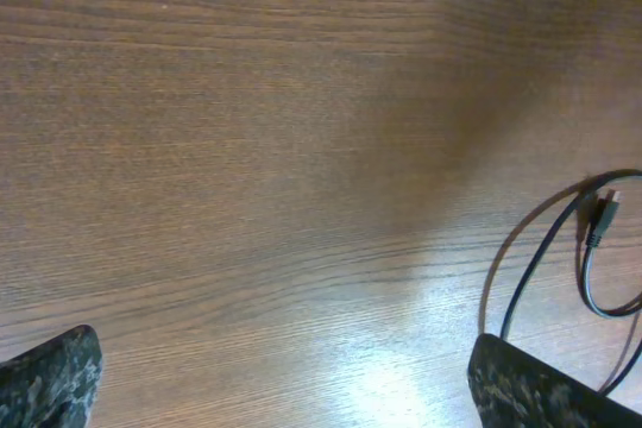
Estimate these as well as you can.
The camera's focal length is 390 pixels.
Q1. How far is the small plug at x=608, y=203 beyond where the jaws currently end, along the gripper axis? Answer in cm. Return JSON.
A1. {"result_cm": 23}

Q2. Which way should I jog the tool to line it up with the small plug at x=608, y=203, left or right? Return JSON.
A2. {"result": "right"}

